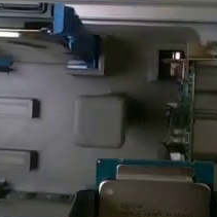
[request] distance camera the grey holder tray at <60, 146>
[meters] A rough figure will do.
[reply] Roughly 0.37 m.
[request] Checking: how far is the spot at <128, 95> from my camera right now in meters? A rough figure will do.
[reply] About 0.36 m from the camera.
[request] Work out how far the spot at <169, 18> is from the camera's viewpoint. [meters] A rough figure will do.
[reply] The camera is 0.36 m from the spot at <169, 18>.
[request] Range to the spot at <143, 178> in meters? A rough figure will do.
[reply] About 0.14 m.
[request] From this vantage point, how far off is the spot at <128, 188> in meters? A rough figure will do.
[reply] 0.14 m, roughly.
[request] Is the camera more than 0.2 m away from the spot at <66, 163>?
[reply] Yes.
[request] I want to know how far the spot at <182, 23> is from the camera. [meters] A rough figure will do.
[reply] Depth: 0.36 m.
